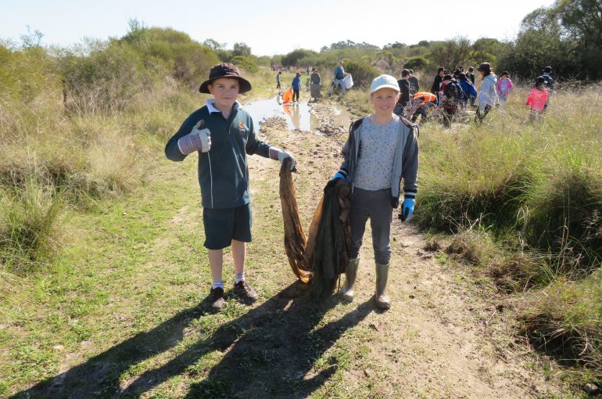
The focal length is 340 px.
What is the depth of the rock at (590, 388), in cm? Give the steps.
Opposite edges: (584, 384), (598, 393)
Real size ~ 11.0 cm
Size in the image = sqrt((598 - 584)**2 + (393 - 384)**2) = 17 px
Depth = focal length * real size / size in the image = 340 * 11.0 / 17 = 220.0 cm
